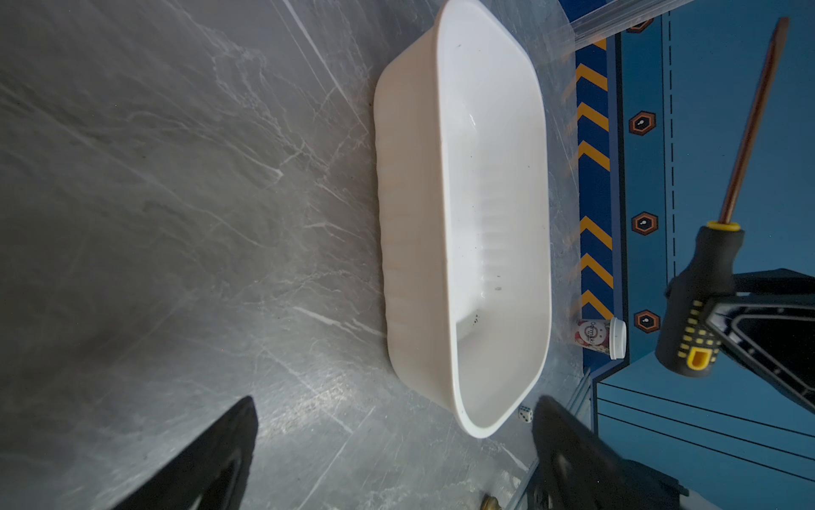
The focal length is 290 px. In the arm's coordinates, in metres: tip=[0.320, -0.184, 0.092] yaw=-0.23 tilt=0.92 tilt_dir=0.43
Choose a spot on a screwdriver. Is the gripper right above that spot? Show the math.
Screwdriver: at (689, 344)
Going straight down, the gripper lands at: (289, 361)
Error right in the image ≈ 0.196 m
Error up in the image ≈ -0.002 m
Image right, in the arm's axes = (cos(yaw), sin(yaw)) = (cos(-0.23), sin(-0.23)) = (0.974, -0.228)
Image up, in the arm's axes = (-sin(yaw), cos(yaw)) = (0.228, 0.974)
Move = error right * image right + error up * image up = 0.196 * (0.974, -0.228) + (-0.002) * (0.228, 0.974) = (0.190, -0.047) m
Target = tip + move = (0.320, -0.184) + (0.190, -0.047) = (0.510, -0.231) m
Distance to move = sqrt(0.190^2 + (-0.047)^2) = 0.196 m
Lined up (within 0.02 m)? 0.196 >= 0.02, so no
